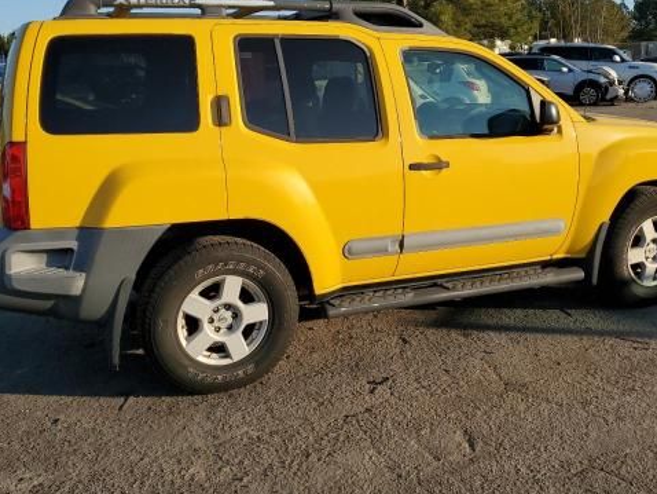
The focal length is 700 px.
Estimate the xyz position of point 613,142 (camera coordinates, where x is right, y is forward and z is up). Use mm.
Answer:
(1786, 4332, 654)

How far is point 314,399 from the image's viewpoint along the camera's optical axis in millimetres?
3554

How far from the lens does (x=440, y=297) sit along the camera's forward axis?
396 cm

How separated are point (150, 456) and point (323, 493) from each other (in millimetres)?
815

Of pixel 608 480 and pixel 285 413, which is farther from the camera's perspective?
pixel 285 413

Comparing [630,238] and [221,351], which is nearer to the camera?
[221,351]

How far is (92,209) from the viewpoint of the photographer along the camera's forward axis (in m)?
3.26

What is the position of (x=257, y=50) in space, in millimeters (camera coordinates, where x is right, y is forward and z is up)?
(-369, 3590, 1025)

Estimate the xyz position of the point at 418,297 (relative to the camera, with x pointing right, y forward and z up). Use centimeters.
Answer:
(50, 392, -28)

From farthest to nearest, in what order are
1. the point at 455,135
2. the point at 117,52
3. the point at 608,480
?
the point at 455,135, the point at 117,52, the point at 608,480

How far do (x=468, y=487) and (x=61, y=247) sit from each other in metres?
2.09

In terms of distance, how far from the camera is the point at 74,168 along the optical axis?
322 cm

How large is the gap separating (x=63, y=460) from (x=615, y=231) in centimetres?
344

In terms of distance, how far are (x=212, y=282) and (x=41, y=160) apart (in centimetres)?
99

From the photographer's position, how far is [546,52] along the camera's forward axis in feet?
77.1

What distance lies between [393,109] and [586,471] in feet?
6.62

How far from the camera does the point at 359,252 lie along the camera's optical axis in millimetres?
3801

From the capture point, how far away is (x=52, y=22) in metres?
3.27

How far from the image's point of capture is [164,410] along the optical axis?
3479mm

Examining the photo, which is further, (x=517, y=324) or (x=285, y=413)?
(x=517, y=324)

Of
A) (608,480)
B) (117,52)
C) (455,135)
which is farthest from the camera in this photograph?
(455,135)

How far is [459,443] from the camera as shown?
3.11 meters

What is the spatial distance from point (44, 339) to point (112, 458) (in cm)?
162
